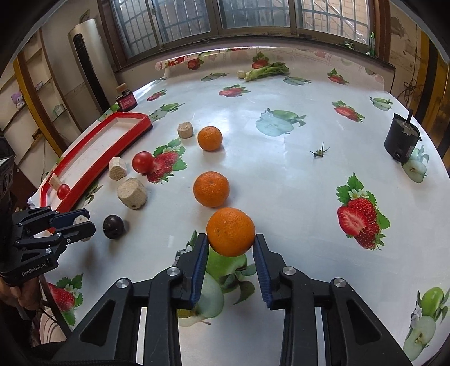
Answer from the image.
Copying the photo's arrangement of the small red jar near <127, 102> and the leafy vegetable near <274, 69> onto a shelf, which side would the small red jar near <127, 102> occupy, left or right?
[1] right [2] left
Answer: 2
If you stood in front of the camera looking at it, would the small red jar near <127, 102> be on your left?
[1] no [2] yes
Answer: 1
